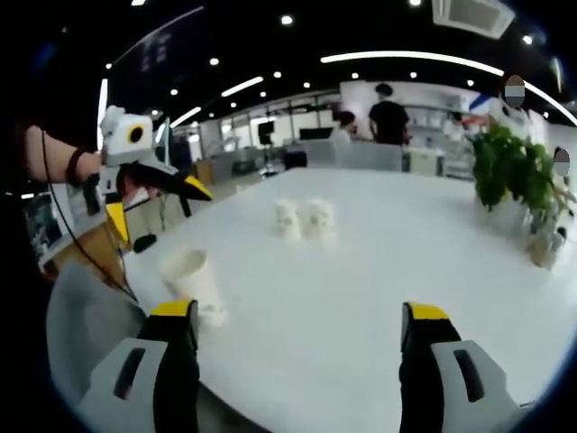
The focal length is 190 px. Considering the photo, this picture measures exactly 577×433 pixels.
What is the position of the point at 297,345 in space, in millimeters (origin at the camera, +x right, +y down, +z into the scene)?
(-1, 155, 201)

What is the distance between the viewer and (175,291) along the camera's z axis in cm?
18.2

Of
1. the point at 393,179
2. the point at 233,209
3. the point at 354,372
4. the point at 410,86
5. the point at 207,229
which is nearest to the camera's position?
the point at 354,372

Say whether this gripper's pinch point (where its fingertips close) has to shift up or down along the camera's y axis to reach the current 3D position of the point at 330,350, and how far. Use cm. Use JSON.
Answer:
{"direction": "down", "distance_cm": 10.1}

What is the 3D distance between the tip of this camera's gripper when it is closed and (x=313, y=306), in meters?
0.149

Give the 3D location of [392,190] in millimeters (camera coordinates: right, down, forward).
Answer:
(380, -116, 697)

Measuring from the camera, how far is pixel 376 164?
1072 millimetres

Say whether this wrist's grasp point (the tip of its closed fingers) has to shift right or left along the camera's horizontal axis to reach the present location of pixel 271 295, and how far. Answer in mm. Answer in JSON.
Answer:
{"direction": "left", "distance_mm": 53}

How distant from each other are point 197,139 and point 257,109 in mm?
2077

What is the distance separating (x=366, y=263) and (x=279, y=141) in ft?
18.646

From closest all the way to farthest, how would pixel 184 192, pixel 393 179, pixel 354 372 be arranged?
pixel 354 372, pixel 184 192, pixel 393 179

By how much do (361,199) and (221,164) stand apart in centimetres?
511.4

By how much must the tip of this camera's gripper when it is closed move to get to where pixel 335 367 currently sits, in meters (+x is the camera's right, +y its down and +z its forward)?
(0.031, 0.111, 0.038)

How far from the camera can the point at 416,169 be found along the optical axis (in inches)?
90.87

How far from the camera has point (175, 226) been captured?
23.21 inches

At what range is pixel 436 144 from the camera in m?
3.457

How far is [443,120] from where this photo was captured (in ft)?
10.285

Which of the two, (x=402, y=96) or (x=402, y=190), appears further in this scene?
(x=402, y=96)

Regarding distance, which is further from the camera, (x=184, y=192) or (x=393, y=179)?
(x=393, y=179)

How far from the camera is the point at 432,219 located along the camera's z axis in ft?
1.460

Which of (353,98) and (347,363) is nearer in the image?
(347,363)

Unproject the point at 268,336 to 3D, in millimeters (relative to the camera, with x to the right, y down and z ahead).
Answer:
(-39, 153, 215)

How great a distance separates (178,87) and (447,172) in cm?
553.8

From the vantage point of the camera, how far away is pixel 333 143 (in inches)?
46.09

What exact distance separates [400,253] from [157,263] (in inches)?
22.34

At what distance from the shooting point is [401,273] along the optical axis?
28.9cm

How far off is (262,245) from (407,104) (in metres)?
5.014
